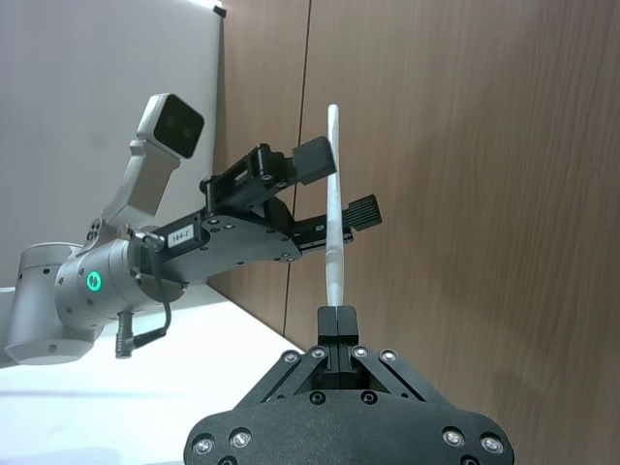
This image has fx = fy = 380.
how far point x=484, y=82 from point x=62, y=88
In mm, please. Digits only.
791
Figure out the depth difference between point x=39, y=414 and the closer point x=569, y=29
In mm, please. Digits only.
100
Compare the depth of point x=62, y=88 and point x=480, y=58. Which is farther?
point x=62, y=88
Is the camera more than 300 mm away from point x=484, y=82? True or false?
true
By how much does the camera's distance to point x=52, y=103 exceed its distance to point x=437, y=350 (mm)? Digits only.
288
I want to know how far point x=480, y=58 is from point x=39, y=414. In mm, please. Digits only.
655
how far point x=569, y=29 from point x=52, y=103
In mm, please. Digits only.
868
